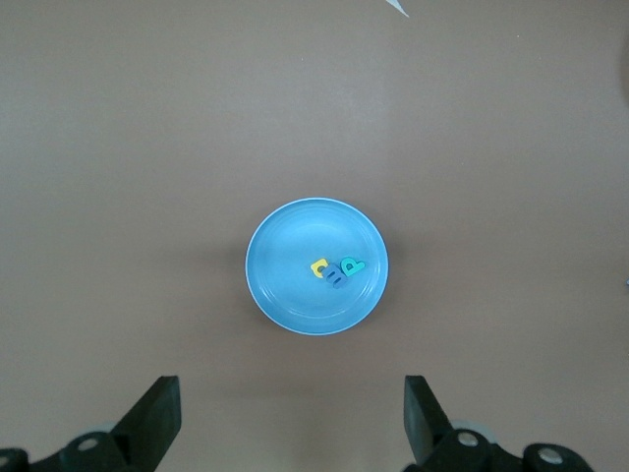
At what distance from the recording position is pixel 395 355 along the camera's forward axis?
57.9cm

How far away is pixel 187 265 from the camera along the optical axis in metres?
0.55

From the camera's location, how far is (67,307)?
0.56m

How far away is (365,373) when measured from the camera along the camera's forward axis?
0.58 meters

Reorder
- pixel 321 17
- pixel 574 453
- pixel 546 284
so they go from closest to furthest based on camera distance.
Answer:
pixel 574 453
pixel 321 17
pixel 546 284

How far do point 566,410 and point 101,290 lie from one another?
0.74 meters

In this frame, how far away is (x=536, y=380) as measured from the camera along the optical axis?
1.934 ft

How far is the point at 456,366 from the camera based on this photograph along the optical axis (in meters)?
0.58

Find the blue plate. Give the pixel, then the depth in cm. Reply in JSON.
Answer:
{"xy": [295, 285], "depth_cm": 55.0}

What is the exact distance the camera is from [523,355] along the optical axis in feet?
1.91

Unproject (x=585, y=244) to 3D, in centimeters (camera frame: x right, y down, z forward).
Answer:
(38.9, 0.6, 54.8)

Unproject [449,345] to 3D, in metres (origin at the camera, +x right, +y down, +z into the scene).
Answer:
(0.201, 0.160, 0.577)

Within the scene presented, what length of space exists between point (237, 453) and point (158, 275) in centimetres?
31.6

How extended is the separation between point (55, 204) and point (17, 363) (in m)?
0.26

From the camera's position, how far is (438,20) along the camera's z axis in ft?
1.61

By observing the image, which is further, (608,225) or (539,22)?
(608,225)

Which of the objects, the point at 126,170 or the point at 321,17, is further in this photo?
the point at 126,170

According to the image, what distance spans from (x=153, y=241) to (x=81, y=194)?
0.12 metres
